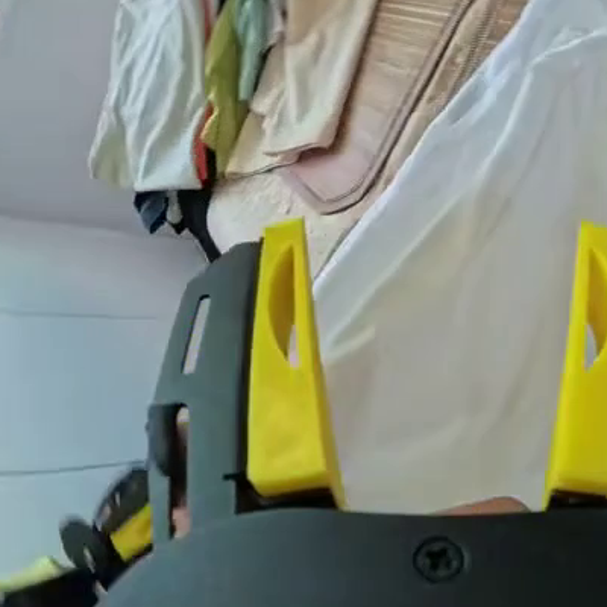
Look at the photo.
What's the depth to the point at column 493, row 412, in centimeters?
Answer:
27.1 centimeters.
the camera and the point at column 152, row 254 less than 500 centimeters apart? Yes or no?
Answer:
Yes.
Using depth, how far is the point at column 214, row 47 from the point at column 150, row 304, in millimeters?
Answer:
1398 millimeters.
